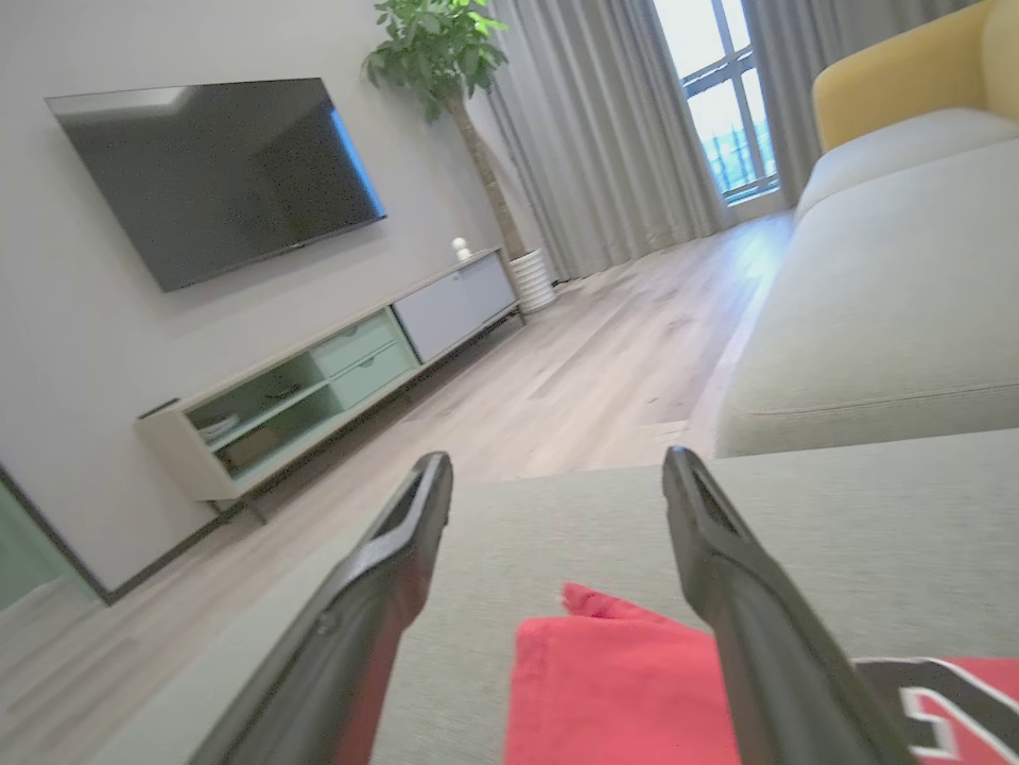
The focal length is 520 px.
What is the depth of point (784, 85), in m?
2.89
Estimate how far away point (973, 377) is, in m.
0.44
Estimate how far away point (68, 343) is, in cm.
173.2
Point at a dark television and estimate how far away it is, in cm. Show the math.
Location: (222, 163)
Endpoints: (191, 86), (251, 261)
Apparent size = sqrt((251 - 191)^2 + (261 - 86)^2) = 185 px
Real size ≈ 72.3 cm
Depth = focal length * real size / apparent size = 520 * 72.3 / 185 = 203.2 cm
